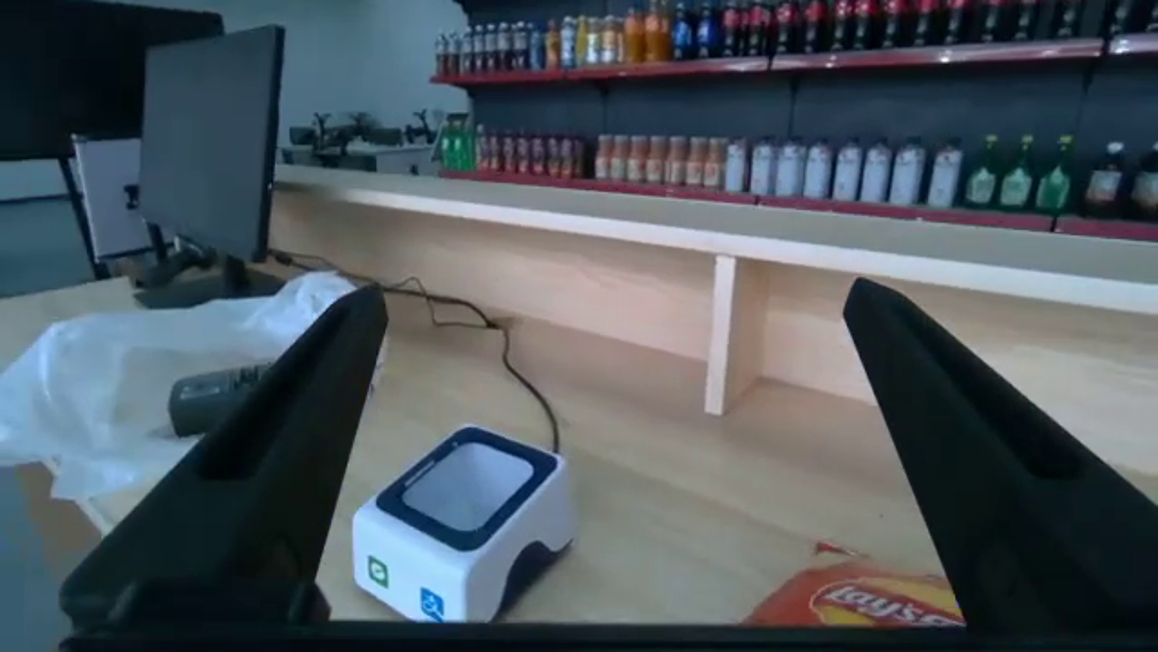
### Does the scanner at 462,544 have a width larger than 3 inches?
Yes.

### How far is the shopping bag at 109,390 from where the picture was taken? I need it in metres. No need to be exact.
Maybe 0.53 metres.

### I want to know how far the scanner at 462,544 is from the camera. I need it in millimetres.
Its depth is about 326 millimetres.

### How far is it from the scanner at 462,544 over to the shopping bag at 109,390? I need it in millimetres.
Best guess: 423 millimetres.

